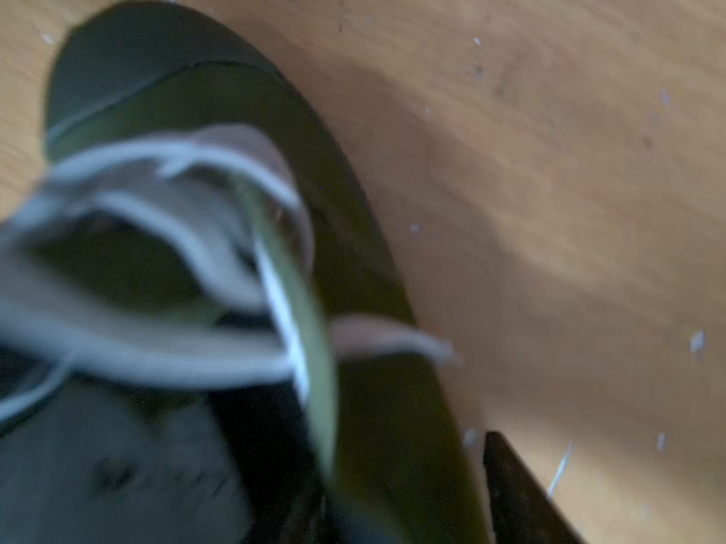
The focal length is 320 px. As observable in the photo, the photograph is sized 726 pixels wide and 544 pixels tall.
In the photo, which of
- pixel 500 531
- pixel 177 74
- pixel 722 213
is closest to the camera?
pixel 500 531

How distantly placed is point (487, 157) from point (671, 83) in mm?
94

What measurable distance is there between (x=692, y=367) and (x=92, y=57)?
0.806 feet

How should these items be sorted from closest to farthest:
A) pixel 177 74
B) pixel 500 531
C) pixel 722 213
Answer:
pixel 500 531 < pixel 177 74 < pixel 722 213

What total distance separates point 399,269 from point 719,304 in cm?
14.6

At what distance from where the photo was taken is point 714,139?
129mm

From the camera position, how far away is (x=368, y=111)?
0.147 meters

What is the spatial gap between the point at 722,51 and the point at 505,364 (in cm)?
17.4

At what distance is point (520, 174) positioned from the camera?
0.138 metres

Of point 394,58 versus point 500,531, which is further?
point 394,58

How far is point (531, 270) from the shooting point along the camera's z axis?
0.443ft

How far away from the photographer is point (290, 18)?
153 mm

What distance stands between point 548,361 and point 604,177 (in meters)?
0.083

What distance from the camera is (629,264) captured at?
13.0 cm

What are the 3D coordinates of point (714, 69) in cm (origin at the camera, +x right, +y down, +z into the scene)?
(16.7, -9.0, 13.1)

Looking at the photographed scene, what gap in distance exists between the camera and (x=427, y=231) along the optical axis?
0.141 metres

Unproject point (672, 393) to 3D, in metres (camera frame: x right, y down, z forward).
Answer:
(0.138, 0.051, 0.126)

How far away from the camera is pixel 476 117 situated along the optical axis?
14.1cm

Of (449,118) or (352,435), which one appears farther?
(449,118)

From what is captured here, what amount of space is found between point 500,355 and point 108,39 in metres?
0.171

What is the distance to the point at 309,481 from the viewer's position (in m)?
0.080

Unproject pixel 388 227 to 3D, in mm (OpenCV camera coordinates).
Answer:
(13, -19, 143)

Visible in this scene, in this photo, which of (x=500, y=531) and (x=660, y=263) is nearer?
(x=500, y=531)
